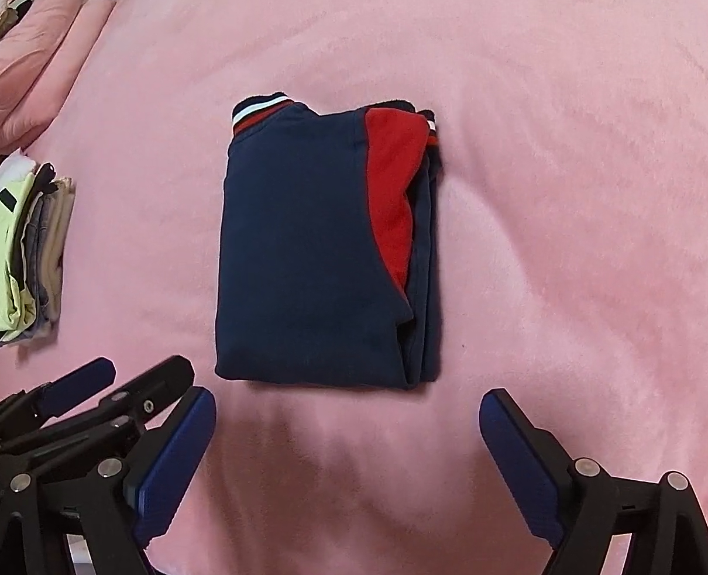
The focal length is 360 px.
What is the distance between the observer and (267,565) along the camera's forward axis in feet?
0.980

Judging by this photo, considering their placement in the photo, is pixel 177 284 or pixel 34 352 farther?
pixel 34 352

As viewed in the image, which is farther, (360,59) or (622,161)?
(360,59)

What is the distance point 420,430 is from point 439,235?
160 millimetres

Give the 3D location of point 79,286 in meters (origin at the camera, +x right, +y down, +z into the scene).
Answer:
(-0.502, -0.006, 0.516)

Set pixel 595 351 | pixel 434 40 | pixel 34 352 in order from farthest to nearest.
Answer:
pixel 34 352, pixel 434 40, pixel 595 351

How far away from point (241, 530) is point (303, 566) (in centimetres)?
8.2

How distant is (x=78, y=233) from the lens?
0.549 metres

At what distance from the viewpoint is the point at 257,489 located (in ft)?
1.034

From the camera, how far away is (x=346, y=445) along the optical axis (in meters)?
0.292

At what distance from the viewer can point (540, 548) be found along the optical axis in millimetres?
211

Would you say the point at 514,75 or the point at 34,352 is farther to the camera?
the point at 34,352

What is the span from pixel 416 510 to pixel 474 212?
0.839ft

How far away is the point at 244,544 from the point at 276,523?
6.5cm

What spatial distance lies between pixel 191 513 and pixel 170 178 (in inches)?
17.83

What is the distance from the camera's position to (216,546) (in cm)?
32.8

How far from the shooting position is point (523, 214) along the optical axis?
26.6 centimetres

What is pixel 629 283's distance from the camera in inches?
8.78

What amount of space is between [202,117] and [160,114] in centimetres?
12.8

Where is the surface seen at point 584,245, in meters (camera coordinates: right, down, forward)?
(0.185, -0.034, 0.244)

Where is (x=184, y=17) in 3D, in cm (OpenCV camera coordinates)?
(-35.8, -59.5, 54.8)

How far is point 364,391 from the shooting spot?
0.295 metres

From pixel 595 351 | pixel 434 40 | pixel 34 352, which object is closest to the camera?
pixel 595 351
